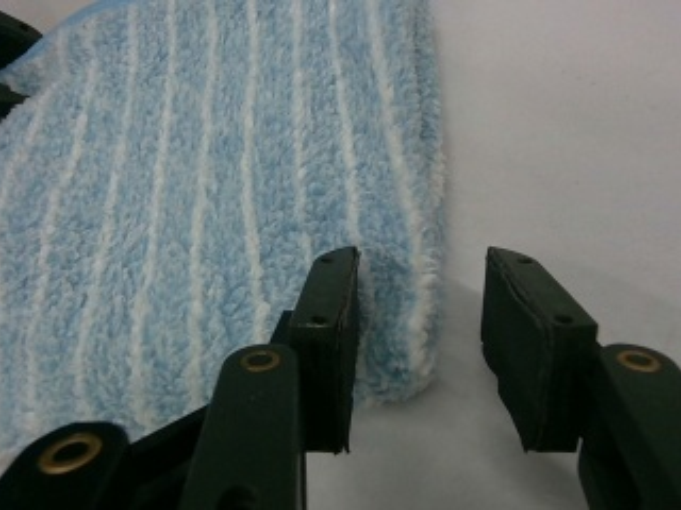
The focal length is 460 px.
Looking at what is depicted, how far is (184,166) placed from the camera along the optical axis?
0.463 ft

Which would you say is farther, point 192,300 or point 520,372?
point 192,300

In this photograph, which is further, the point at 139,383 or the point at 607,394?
the point at 139,383

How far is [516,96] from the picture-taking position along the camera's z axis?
143 mm

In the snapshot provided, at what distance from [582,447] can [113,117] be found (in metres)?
0.163

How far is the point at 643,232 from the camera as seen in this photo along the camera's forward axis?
0.376 ft

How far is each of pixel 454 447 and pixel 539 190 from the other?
0.074 meters

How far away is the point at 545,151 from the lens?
0.132 m

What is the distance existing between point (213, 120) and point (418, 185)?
0.074 metres

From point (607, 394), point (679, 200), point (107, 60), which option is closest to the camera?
point (607, 394)

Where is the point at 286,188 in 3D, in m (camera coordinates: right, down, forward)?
(-0.014, -0.018, 0.124)

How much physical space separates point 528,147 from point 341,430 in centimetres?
10.3

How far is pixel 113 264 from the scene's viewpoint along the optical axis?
5.00 inches

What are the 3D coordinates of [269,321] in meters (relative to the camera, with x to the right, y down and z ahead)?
(-0.015, 0.015, 0.104)

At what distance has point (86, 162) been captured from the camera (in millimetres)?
152

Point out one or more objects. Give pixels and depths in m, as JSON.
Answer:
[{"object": "cloth", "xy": [177, 192], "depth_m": 0.136}]

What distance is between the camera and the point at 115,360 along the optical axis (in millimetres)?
110

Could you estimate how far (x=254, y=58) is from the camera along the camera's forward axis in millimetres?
156
